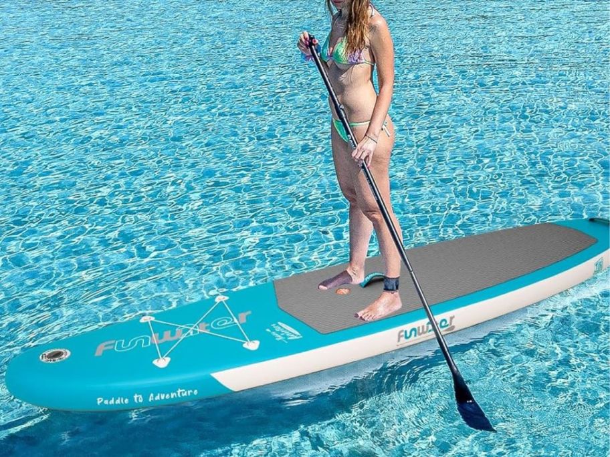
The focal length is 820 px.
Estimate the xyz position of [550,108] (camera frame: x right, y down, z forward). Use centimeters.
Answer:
(264, -129, 880)

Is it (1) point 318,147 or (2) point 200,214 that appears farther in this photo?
(1) point 318,147

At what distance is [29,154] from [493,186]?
4.56 m

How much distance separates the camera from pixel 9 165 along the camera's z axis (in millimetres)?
7984

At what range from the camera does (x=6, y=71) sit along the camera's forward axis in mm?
10773

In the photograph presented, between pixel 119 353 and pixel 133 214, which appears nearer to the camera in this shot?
pixel 119 353

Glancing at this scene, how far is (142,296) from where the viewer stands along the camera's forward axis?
5.68 meters

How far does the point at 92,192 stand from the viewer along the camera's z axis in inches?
290

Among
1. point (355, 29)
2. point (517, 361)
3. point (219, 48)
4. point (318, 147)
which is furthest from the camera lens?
point (219, 48)

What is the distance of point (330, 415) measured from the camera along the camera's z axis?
4414 mm

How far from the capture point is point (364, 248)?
4957 millimetres

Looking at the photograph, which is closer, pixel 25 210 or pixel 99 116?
pixel 25 210

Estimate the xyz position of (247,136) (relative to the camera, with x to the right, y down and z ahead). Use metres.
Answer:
(-0.59, -0.95, 8.45)

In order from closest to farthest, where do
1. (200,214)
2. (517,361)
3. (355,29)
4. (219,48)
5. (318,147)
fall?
1. (355,29)
2. (517,361)
3. (200,214)
4. (318,147)
5. (219,48)

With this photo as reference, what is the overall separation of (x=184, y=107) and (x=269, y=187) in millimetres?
2537

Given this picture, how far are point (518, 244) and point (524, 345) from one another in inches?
31.7

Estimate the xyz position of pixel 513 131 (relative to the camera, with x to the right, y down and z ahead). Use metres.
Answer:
(2.11, -0.98, 8.28)

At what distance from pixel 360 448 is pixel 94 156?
4.96m

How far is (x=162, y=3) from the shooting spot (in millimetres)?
14031

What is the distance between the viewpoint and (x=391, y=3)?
13.6 meters

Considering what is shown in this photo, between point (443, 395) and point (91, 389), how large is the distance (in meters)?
1.90

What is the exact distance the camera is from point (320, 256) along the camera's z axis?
6.09 m

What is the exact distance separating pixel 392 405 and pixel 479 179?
3334 millimetres
